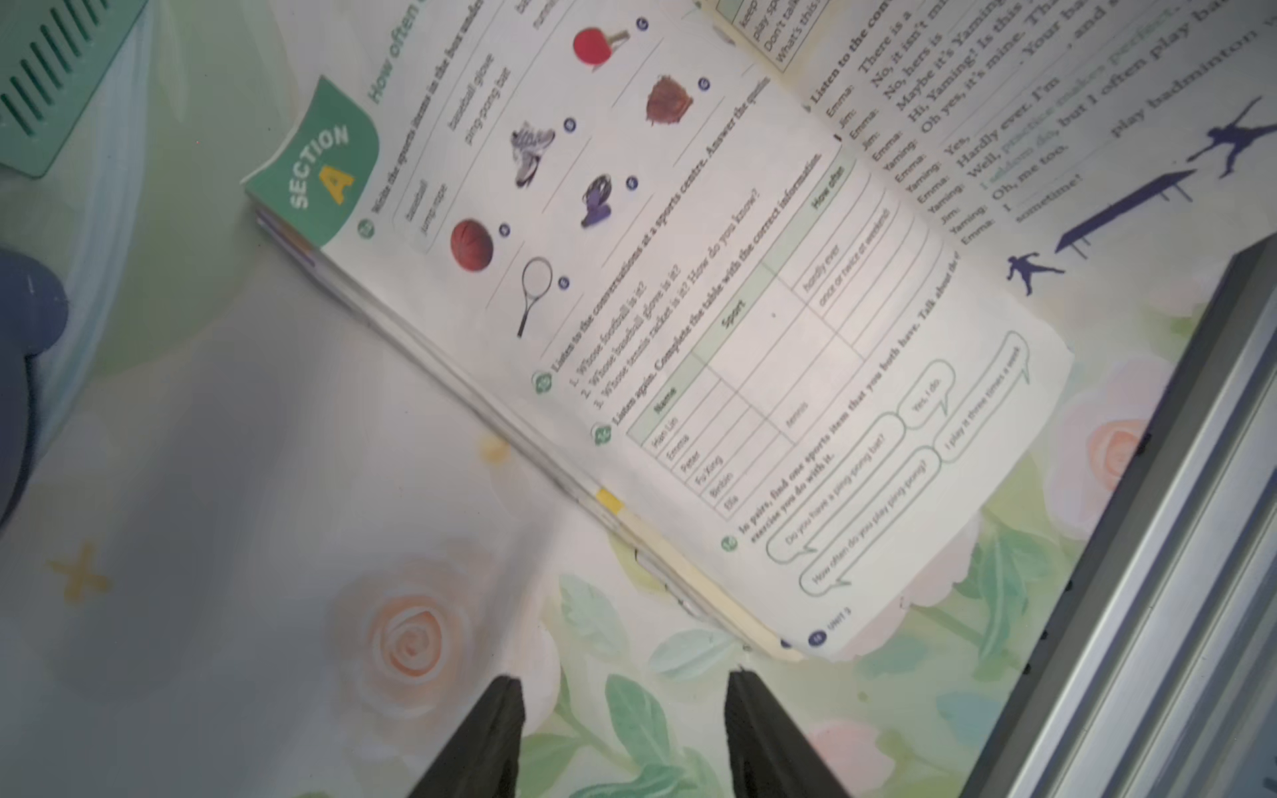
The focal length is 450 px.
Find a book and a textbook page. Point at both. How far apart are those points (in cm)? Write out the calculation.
Book: at (725, 237), depth ≈ 16.0 cm
Textbook page: at (561, 175), depth ≈ 16.2 cm
Difference across the image ≈ 6.3 cm
Depth difference = 16.2 − 16.0 = 0.2 cm
Straight-line distance = √(difference across the image² + depth difference²) = √(6.3² + 0.2²) = 6.3 cm
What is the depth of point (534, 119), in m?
0.162
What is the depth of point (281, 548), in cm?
17.7
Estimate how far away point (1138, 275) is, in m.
0.179
